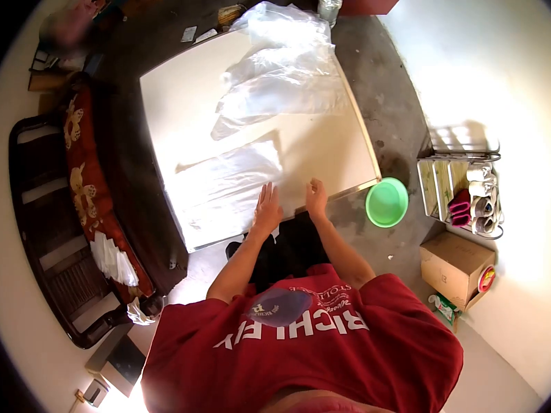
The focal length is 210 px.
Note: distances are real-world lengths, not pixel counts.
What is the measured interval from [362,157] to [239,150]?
0.445 metres

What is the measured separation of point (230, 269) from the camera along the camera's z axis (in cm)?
46.1

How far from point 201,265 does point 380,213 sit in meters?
1.281

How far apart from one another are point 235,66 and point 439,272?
1.690 meters

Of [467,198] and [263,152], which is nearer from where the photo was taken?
[263,152]

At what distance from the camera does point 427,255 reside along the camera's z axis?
122.4cm

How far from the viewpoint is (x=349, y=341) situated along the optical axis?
0.718ft

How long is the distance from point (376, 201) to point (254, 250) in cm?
98.1

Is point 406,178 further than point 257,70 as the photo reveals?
Yes

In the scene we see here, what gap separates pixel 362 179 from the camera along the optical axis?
72.9 cm

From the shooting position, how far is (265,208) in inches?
24.14

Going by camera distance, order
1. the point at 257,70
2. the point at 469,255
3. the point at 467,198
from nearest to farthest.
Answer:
the point at 257,70
the point at 467,198
the point at 469,255

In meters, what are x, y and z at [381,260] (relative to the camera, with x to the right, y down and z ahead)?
(0.783, 0.410, 1.394)

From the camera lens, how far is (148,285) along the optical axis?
3.436ft

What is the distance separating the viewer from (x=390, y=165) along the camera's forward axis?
4.276 feet

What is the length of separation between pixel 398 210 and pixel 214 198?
1151 millimetres

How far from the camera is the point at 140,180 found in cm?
120.3

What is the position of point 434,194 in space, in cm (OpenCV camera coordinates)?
(117.3, -8.6, 124.4)

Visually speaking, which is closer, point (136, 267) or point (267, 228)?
point (267, 228)

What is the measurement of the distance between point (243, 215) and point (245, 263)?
11.62 inches

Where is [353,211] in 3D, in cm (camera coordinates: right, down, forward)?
(51.7, 3.4, 134.2)

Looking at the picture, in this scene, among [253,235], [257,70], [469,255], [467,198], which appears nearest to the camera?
[253,235]

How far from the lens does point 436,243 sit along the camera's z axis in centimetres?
188.0
